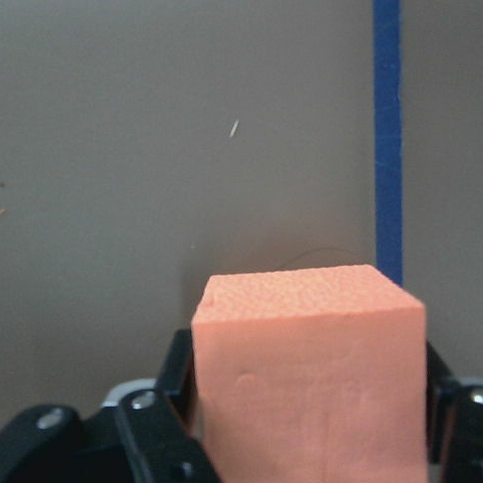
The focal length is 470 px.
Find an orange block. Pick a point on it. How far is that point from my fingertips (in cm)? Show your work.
Where the fingertips would meet: at (297, 354), depth ≈ 15.9 cm
Orange block: at (310, 356), depth ≈ 11.3 cm
Ahead = object depth − fingertip depth = 11.3 − 15.9 = -4.6 cm
Right of the fingertips ≈ 0.0 cm
Down from the fingertips ≈ -1.0 cm
Straight-line distance = √(ahead² + right² + down²) = √((-4.6)² + 0.0² + (-1.0)²) = 4.7 cm
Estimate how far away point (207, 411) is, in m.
0.115
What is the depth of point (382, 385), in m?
0.114
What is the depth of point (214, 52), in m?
0.163
